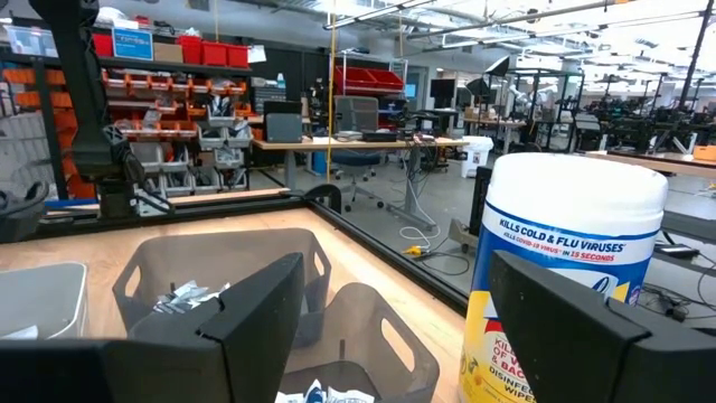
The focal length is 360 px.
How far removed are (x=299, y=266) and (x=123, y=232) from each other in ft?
2.19

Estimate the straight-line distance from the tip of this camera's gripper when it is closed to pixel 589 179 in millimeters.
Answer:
162

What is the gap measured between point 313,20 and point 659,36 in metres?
4.42

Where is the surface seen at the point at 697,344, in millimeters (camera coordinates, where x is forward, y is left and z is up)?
(55, -52, -22)

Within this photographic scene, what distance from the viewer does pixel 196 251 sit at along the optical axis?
1.317 feet

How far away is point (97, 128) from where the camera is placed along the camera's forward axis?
0.58 meters

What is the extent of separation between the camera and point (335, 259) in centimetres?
55.9

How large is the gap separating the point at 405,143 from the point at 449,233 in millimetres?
764

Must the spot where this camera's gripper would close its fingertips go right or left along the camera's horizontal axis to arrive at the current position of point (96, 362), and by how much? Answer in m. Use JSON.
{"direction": "left", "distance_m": 0.036}

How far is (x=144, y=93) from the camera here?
80.67 inches

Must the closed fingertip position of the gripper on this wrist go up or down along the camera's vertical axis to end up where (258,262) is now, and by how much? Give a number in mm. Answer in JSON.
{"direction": "down", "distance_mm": 52}

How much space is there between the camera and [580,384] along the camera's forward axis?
0.223 ft

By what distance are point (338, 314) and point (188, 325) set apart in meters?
0.32

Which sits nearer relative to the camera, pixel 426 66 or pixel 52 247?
pixel 52 247

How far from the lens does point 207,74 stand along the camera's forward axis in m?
2.11

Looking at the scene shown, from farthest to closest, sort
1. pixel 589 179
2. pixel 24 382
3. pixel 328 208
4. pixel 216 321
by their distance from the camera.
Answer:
1. pixel 328 208
2. pixel 589 179
3. pixel 216 321
4. pixel 24 382

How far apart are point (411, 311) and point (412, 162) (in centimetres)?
287.2

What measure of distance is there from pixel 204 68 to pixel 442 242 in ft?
6.42

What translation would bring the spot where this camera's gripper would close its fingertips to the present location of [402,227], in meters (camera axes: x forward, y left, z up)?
(2.821, -0.336, -0.181)

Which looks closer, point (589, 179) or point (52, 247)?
point (589, 179)

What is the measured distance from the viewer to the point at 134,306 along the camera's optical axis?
32.6cm

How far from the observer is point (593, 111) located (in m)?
4.49

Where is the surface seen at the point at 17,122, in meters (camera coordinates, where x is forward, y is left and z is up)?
(2.092, 2.003, 0.472)

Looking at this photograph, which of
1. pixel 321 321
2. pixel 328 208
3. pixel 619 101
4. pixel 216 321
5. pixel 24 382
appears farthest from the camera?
pixel 619 101

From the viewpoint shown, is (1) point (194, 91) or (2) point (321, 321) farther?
(1) point (194, 91)

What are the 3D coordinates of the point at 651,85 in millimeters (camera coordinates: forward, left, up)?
(4588, -3758, 1511)

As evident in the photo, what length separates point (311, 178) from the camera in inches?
150.82
